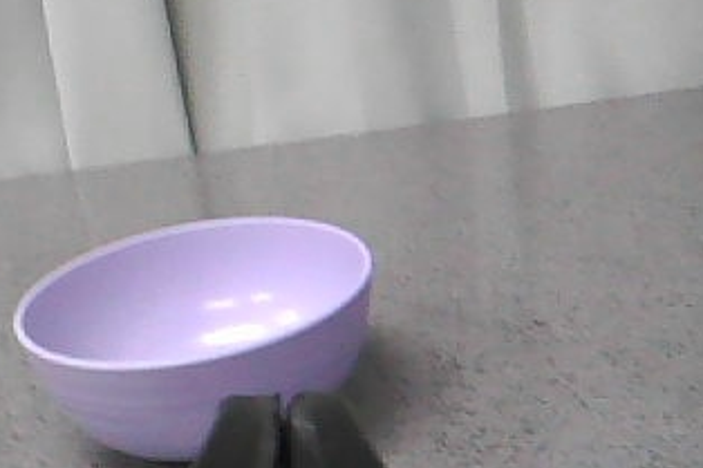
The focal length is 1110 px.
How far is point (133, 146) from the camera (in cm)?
83.5
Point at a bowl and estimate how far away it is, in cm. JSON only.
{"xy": [164, 323], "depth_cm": 46.5}
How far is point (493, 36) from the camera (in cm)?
81.3
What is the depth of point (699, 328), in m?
0.446
